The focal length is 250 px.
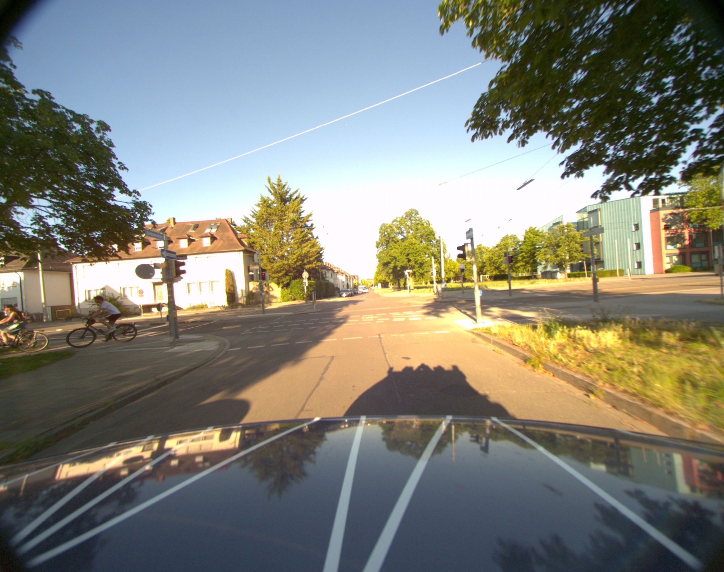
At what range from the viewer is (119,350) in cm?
889

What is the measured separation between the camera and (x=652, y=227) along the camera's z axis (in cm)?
4220

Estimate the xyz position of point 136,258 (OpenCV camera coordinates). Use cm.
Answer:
(-2951, -397, 3307)

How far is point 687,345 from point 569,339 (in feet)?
5.85

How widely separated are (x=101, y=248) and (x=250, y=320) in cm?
820

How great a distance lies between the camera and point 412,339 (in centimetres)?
799

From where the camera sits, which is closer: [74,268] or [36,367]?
[36,367]

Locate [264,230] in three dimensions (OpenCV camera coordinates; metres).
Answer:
(-12.47, -7.37, 31.97)

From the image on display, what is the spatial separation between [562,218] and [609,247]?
13865 mm

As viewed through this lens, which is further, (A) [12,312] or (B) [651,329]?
(A) [12,312]

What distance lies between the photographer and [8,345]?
847 centimetres

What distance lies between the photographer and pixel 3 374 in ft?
20.5

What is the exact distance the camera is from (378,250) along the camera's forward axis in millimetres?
44921

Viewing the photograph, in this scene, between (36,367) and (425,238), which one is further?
(425,238)

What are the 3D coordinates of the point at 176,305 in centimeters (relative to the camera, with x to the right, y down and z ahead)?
(-2443, 219, 3325)

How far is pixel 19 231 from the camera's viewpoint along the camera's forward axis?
29.3 ft

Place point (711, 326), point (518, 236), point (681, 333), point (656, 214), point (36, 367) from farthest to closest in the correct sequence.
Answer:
point (518, 236)
point (656, 214)
point (36, 367)
point (711, 326)
point (681, 333)

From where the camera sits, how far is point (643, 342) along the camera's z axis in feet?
16.6

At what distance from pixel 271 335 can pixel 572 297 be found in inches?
736

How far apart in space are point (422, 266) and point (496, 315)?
88.9ft

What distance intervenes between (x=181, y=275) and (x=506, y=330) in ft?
34.8

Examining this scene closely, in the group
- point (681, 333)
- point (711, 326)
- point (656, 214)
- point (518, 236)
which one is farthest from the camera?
point (518, 236)

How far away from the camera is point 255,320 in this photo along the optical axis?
16.1 m
